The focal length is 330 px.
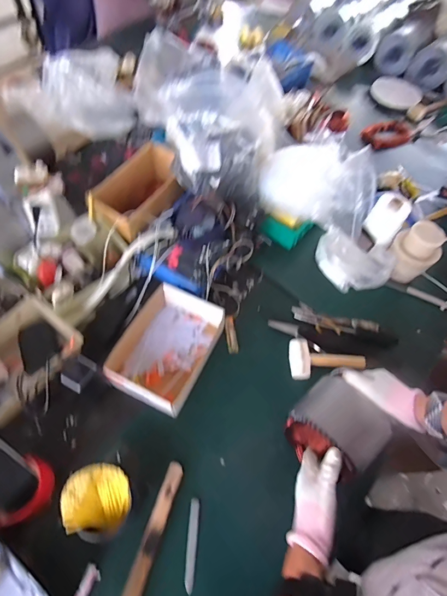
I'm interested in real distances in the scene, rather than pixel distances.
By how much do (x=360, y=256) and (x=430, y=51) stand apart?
1.142m

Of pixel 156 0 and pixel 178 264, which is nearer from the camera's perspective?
pixel 178 264

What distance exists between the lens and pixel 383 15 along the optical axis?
5.094ft

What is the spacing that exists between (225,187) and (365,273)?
42.2 centimetres

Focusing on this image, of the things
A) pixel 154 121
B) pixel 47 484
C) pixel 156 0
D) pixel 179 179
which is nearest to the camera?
pixel 47 484

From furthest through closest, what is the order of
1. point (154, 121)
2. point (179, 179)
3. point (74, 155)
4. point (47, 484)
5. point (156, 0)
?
point (156, 0), point (154, 121), point (74, 155), point (179, 179), point (47, 484)

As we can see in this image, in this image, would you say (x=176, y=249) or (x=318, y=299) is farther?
(x=318, y=299)

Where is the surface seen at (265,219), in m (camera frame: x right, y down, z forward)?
(0.116, -0.218, 0.930)

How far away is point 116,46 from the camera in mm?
1860

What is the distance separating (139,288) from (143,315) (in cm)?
7.1

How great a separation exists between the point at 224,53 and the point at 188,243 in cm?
167.5

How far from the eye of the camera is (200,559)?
618 millimetres

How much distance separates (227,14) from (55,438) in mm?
2179

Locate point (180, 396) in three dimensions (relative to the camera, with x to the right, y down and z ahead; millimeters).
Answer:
(-91, 209, 708)

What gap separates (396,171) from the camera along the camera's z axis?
112.0 cm

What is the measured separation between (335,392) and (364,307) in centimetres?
33.2

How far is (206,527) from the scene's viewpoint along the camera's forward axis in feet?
2.111

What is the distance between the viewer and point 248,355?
79.0 centimetres

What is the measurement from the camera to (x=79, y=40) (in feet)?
6.262

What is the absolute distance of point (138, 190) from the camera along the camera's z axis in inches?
35.27

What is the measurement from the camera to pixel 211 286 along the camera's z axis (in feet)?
2.600

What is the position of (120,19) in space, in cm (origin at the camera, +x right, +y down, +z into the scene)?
(-53.9, -145.5, 175.0)

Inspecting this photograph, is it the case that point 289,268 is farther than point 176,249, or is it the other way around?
point 289,268
